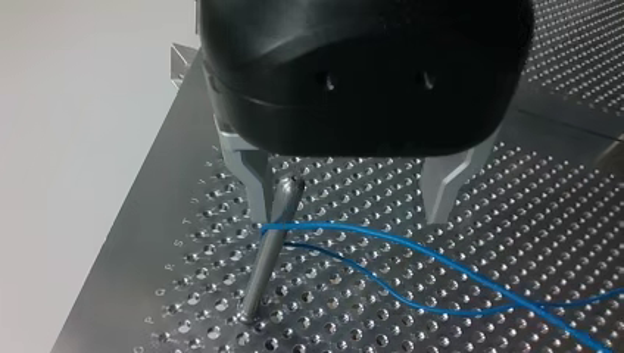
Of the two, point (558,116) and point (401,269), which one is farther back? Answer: Point (558,116) lies farther out.
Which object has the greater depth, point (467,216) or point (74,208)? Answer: Point (467,216) is further away.
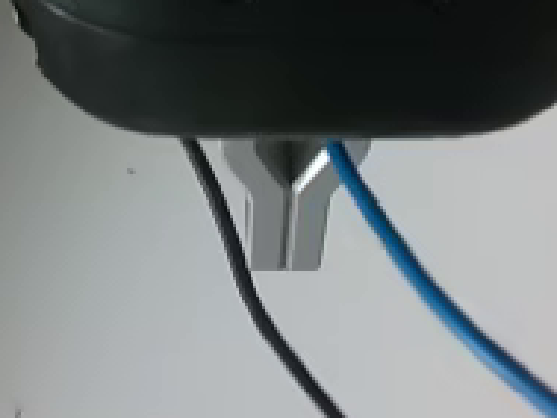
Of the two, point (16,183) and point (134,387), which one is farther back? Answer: Point (16,183) lies farther out.
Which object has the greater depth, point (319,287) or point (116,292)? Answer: Point (116,292) is further away.
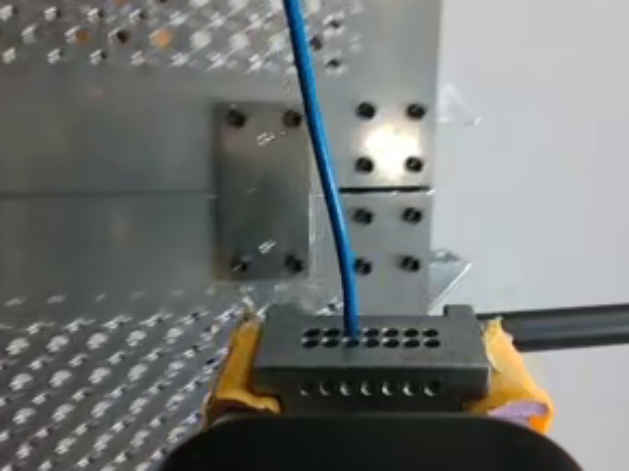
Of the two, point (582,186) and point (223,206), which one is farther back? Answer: Point (582,186) lies farther out.
